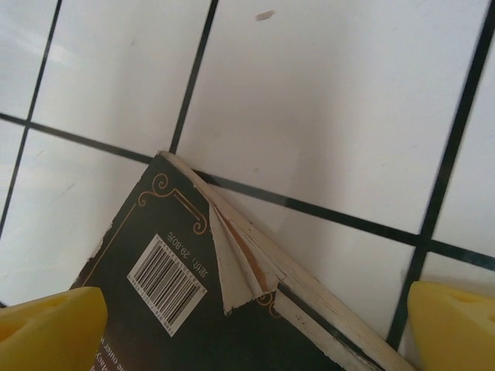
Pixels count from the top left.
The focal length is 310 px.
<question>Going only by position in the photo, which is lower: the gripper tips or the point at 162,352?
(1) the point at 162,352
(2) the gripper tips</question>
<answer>1</answer>
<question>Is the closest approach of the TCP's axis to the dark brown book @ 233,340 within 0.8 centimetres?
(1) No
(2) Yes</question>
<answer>1</answer>
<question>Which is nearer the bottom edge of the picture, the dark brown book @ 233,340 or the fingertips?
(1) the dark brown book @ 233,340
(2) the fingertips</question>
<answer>1</answer>
